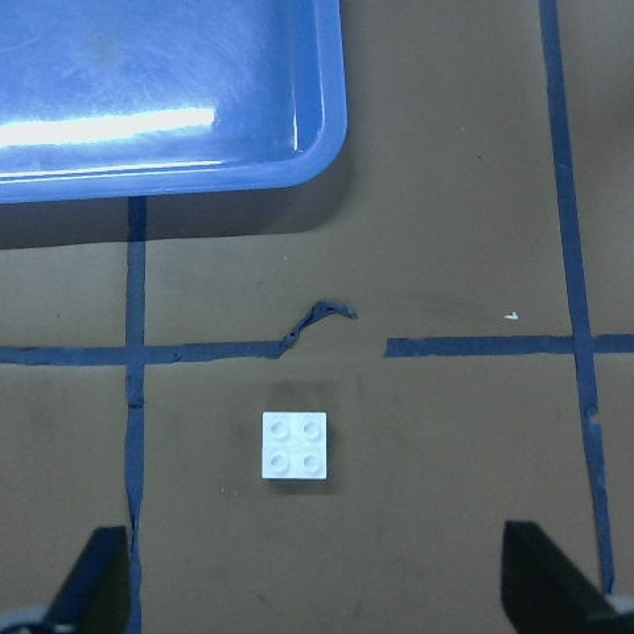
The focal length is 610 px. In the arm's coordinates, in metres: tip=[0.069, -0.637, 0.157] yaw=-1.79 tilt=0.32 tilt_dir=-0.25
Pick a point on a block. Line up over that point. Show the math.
Block: pixel (292, 435)
Where the gripper would land: (290, 492)
Error right in the image ~ 0.002 m
Error up in the image ~ 0.028 m
Image right, in the arm's axes = (cos(yaw), sin(yaw)) = (cos(-1.79), sin(-1.79)) = (-0.217, -0.976)
Image up, in the arm's axes = (-sin(yaw), cos(yaw)) = (0.976, -0.217)
Move = error right * image right + error up * image up = 0.002 * (-0.217, -0.976) + 0.028 * (0.976, -0.217) = (0.027, -0.008) m
New position = tip + move = (0.069, -0.637) + (0.027, -0.008) = (0.096, -0.645) m
Length of the move = sqrt(0.027**2 + (-0.008)**2) = 0.028 m
Lined up already (within 0.02 m)? 0.028 >= 0.02, so no
